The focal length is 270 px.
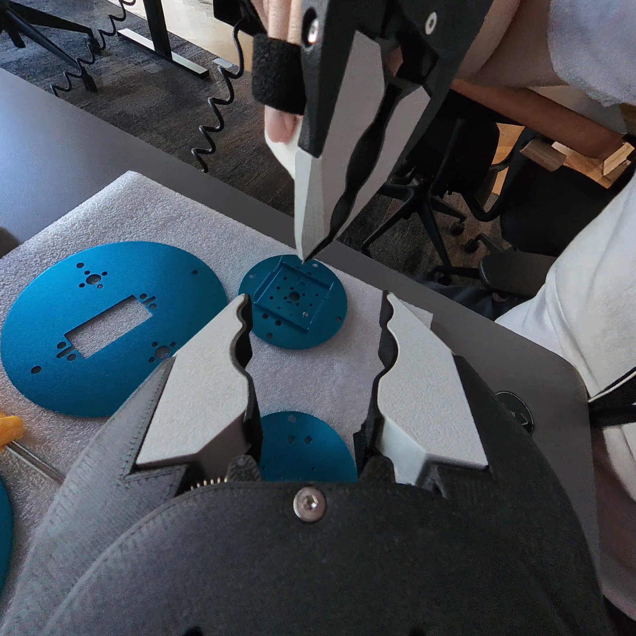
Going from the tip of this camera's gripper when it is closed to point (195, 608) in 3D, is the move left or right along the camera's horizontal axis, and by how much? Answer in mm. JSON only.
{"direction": "left", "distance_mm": 17}

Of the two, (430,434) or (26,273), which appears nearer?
(430,434)

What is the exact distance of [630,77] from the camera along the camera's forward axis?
20.7cm

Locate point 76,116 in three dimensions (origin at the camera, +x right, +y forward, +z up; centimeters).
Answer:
(-22.4, 24.8, 18.7)

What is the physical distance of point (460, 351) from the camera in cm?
21.3

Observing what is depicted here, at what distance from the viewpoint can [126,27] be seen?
1632mm

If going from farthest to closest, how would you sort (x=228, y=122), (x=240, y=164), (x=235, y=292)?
(x=228, y=122), (x=240, y=164), (x=235, y=292)

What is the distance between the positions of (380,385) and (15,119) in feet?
1.22

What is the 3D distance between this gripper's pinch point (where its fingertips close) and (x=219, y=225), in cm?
12.1

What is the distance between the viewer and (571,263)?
0.24 m

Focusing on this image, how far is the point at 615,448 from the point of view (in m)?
0.20

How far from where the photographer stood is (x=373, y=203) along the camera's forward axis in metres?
1.39

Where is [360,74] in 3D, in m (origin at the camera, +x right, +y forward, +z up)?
(0.016, 0.102, 0.093)

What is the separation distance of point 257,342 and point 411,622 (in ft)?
0.51

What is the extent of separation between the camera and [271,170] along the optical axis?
52.61 inches

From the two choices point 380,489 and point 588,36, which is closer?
point 380,489

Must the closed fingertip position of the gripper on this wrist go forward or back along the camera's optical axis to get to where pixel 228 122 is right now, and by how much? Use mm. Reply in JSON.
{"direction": "forward", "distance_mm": 1281}

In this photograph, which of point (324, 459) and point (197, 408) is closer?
point (197, 408)

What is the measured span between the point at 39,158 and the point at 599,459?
1.668 ft

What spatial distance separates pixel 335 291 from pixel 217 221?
11.5cm

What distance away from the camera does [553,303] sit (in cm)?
25.9

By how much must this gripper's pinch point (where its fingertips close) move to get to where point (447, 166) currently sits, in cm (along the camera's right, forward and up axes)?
(38.4, 64.1, 43.7)

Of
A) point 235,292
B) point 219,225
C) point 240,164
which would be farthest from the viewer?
point 240,164

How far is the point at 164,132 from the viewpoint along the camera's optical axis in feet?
4.24

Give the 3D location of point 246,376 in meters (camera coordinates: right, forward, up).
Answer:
(-0.022, 0.083, -0.018)

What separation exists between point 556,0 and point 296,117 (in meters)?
0.26

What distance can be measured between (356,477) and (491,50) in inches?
15.22
